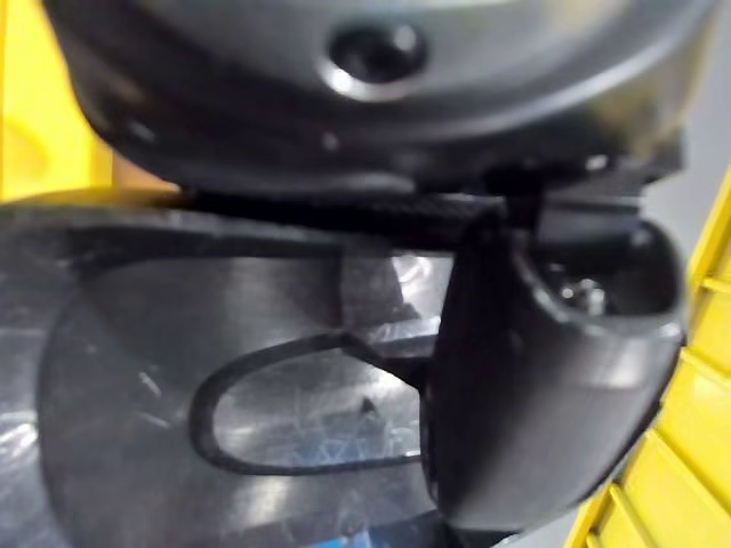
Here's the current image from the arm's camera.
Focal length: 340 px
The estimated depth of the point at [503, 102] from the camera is 4 cm.
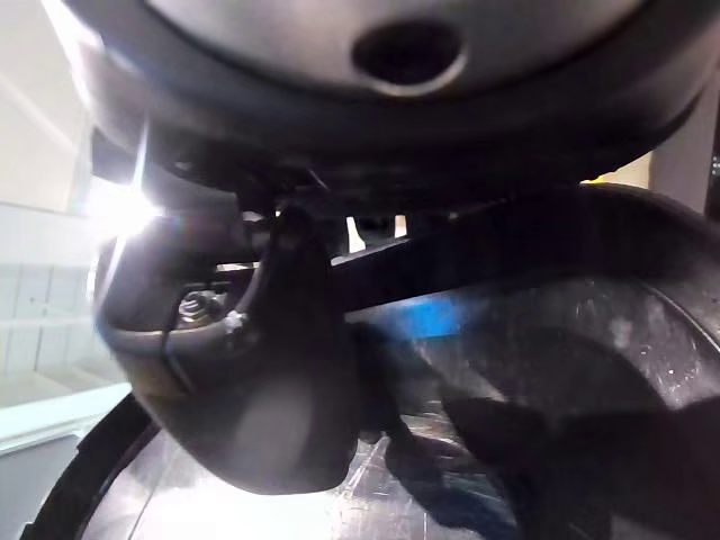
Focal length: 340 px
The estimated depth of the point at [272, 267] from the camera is 6 cm.
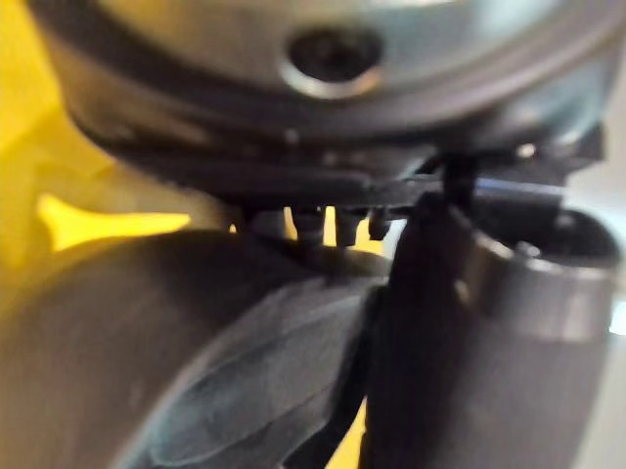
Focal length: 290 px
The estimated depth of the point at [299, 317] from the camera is 8 cm.
